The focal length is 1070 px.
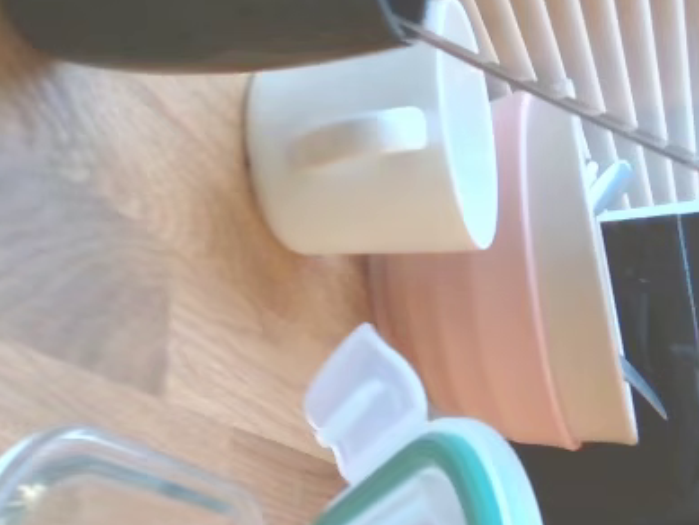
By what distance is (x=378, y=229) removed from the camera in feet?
1.40

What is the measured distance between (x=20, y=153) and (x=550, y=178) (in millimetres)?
293

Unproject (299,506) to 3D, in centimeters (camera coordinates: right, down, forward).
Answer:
(-2.1, 10.0, 44.6)

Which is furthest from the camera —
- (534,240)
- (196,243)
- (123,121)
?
(534,240)

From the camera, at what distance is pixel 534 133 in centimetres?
52.4

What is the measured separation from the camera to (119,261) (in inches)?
12.80

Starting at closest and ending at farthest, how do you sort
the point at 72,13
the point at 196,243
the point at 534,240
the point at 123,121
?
1. the point at 72,13
2. the point at 123,121
3. the point at 196,243
4. the point at 534,240

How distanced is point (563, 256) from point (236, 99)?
0.558 ft

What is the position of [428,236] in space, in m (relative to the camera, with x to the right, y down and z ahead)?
(0.031, -0.010, 0.426)

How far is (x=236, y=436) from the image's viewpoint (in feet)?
1.29

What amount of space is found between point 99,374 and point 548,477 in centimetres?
45.7

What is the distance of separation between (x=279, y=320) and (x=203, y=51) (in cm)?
19.7

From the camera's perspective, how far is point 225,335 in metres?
0.39

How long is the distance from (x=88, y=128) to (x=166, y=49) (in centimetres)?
5.8

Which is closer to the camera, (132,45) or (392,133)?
(132,45)

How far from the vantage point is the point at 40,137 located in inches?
11.38

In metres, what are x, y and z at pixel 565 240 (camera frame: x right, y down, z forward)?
(0.098, -0.010, 0.498)

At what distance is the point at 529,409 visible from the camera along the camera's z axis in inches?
20.92

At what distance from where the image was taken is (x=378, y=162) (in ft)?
1.30

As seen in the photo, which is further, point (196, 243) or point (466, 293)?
point (466, 293)

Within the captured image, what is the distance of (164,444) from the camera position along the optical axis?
0.34 meters

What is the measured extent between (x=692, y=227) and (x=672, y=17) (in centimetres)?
14.9

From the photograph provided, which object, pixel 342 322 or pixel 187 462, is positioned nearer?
pixel 187 462
